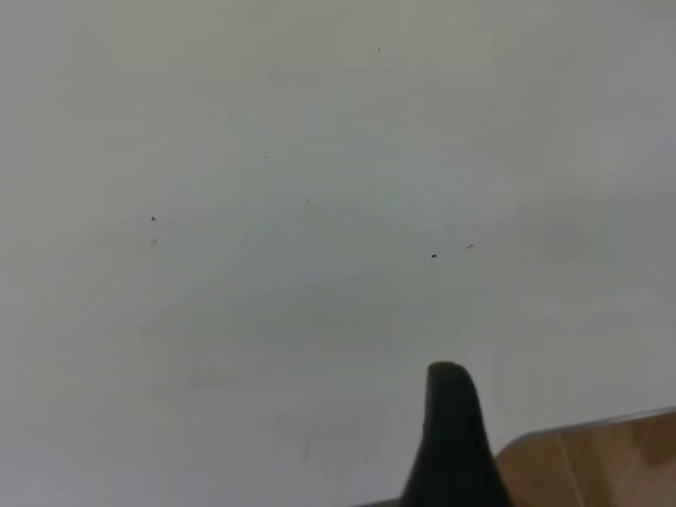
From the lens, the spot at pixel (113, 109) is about 53.7 cm away.
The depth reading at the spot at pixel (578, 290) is 45.6 cm.
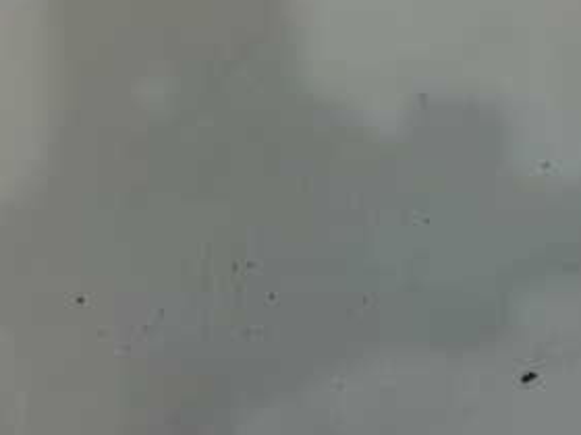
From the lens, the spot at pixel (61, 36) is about 27.8 cm away.
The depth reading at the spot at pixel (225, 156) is 28.6 cm.
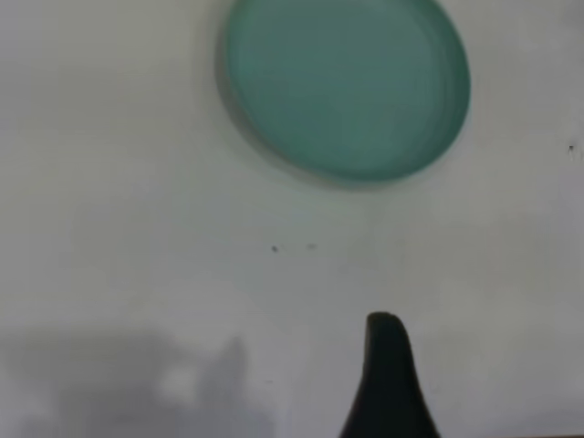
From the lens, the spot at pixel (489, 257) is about 44.7 cm away.
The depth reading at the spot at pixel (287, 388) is 37.9 cm.
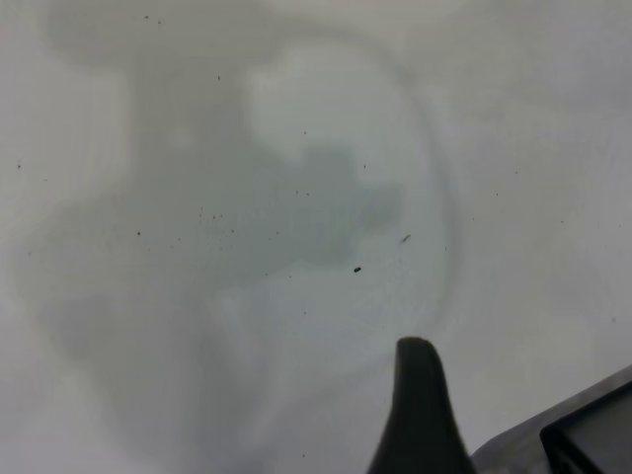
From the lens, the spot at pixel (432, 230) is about 30.9 cm away.
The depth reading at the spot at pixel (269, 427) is 32.1 cm.
